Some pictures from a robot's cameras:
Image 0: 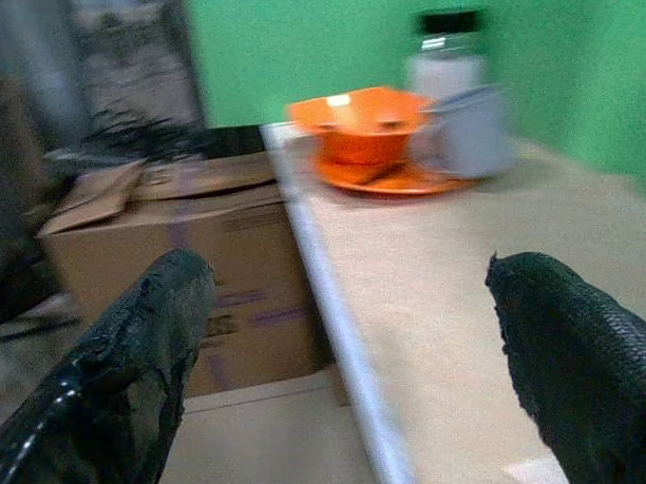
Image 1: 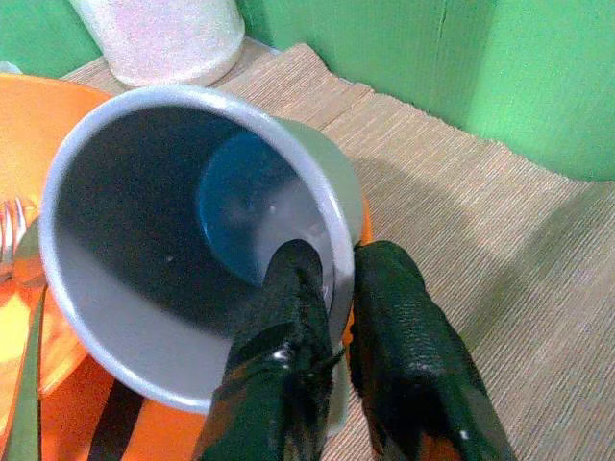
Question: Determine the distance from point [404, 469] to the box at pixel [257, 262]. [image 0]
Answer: 703 millimetres

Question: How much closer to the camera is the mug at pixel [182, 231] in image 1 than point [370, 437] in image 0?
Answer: 50 millimetres

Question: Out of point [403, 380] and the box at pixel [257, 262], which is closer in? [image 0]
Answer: point [403, 380]

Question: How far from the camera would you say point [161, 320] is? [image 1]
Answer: 116 millimetres

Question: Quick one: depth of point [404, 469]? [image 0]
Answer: 183 millimetres

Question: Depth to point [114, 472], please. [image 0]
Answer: 63 millimetres

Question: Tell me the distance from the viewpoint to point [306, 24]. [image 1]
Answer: 272 millimetres

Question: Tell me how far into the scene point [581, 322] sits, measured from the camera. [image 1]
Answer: 154 millimetres

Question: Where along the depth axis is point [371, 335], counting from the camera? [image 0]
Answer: 258 millimetres

